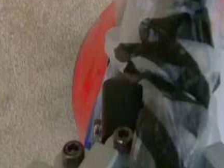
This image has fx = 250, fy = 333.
> distance from camera to pixel <4, 51>, in cm? Leave out the unit.
37.1
> How far away does pixel <27, 9> sit from the point where this was shot, in cm? Leave out the unit.
38.9
> From the camera's point of view, is pixel <5, 161> more than 20 cm away?
Yes
> what is distance of pixel <15, 107> to the camera
I need it in cm. Leave out the unit.
37.1
> How far is pixel <71, 45> from where the picture was taken, in cm? Leave out the unit.
41.2
